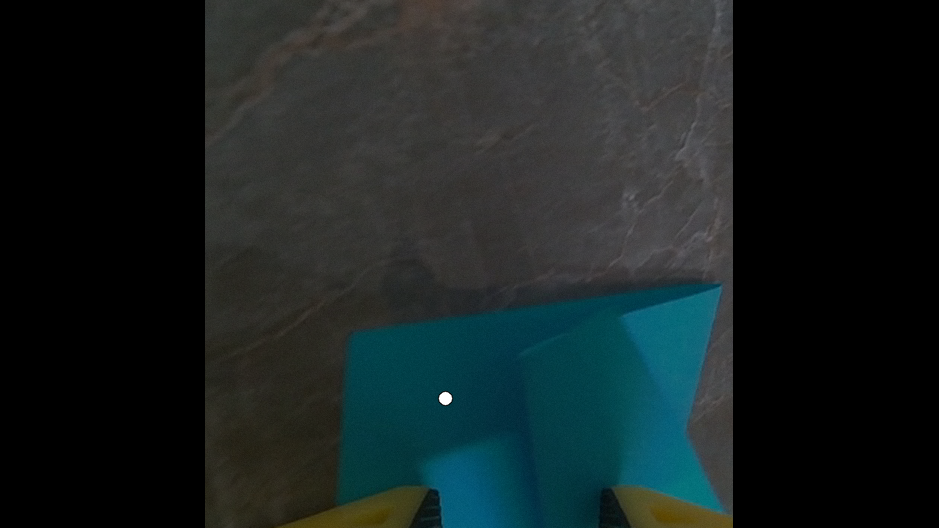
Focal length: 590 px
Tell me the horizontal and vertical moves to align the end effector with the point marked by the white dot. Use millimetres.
11 left and 19 up
